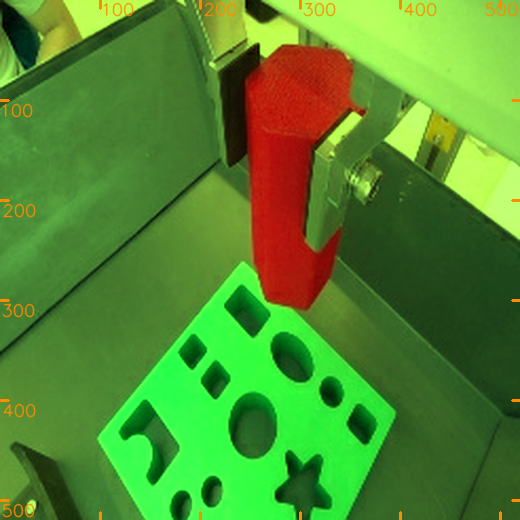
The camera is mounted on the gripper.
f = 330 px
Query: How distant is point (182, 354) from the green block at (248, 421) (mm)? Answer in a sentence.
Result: My estimate is 101 millimetres.
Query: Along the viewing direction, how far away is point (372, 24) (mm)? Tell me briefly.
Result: Close to 72 millimetres.
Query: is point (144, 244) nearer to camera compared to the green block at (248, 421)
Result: No
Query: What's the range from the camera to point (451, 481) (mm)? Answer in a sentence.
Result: It's about 374 millimetres away.
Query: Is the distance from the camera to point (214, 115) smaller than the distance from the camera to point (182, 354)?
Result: No
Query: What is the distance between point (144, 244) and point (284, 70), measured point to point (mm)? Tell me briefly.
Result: ~430 millimetres
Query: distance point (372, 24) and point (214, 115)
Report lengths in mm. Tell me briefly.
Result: Around 551 millimetres.
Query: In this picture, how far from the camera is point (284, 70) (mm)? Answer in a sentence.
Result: It's about 141 millimetres away.
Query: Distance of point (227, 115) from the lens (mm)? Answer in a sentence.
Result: Point (227, 115) sits about 140 millimetres away.
